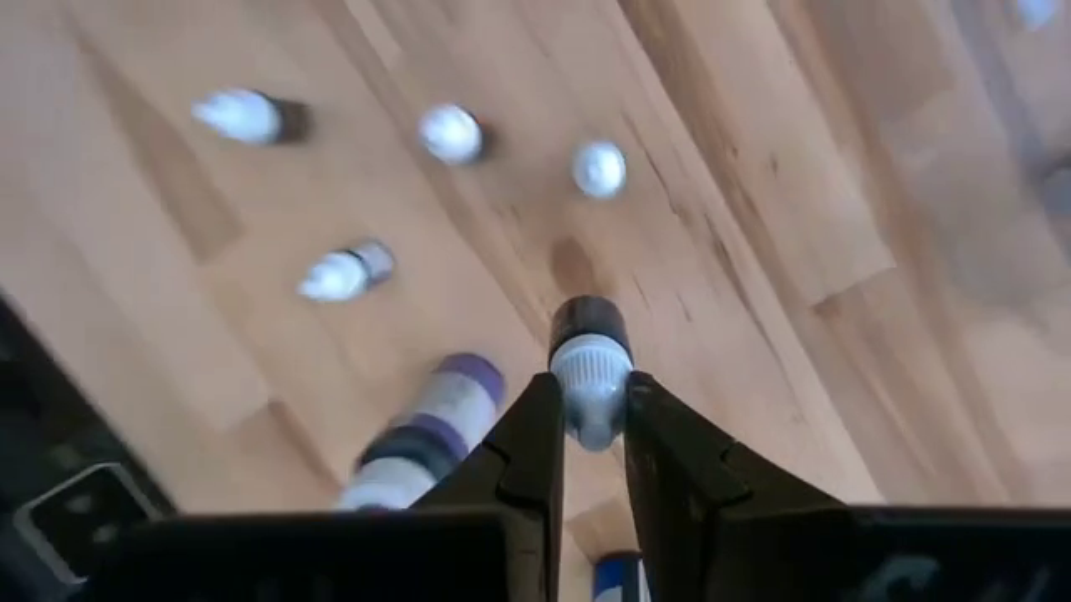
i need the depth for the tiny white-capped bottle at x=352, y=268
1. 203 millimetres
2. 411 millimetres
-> 1
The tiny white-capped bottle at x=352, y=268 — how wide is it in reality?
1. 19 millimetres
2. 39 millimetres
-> 1
